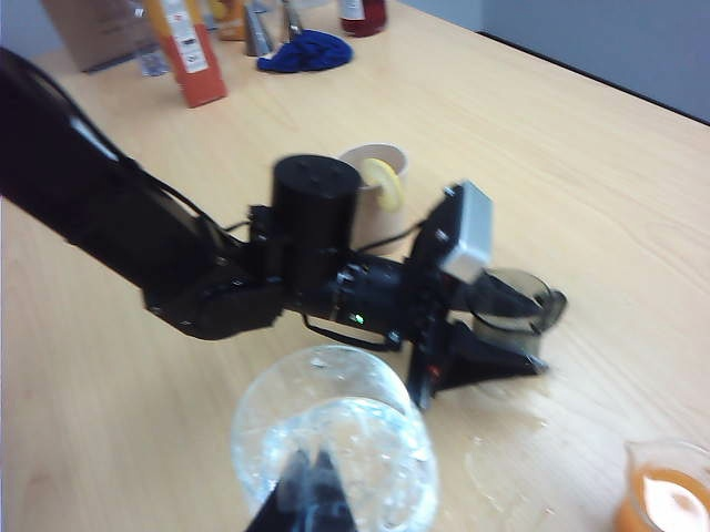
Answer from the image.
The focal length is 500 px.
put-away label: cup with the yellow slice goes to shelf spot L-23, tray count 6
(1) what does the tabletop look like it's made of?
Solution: it looks like light wood or a wood-look laminate.
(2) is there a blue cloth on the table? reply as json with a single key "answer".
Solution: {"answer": "yes"}
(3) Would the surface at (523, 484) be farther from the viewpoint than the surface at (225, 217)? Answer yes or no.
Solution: No.
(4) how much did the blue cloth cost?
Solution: i can't tell the price from a photo.
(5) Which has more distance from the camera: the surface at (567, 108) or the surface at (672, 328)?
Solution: The surface at (567, 108) is the farther one.
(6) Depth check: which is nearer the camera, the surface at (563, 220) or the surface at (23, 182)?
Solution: The surface at (23, 182), I think.
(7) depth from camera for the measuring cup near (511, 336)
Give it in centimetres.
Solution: Somewhere near 35.4 centimetres.
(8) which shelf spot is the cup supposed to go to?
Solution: shelf spot L-23
